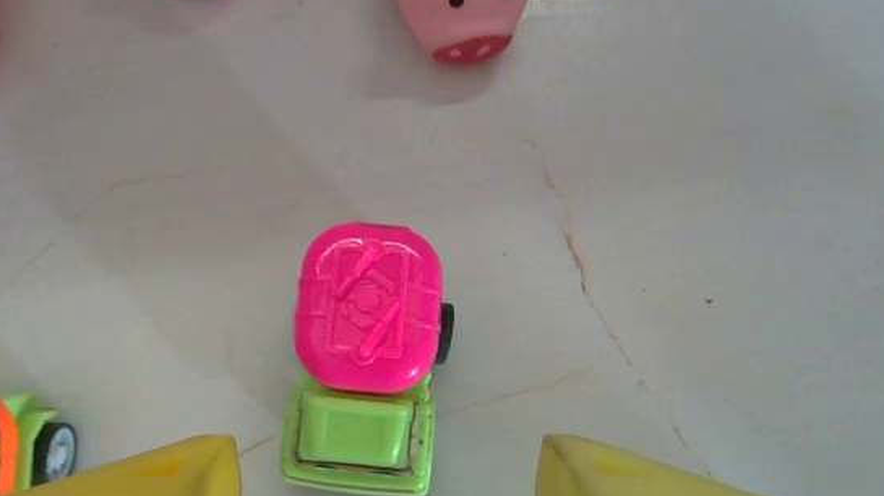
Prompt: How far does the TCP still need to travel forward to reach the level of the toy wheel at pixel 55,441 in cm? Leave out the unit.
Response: 2.5

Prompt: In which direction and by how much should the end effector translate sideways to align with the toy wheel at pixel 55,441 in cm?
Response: 6.7 left

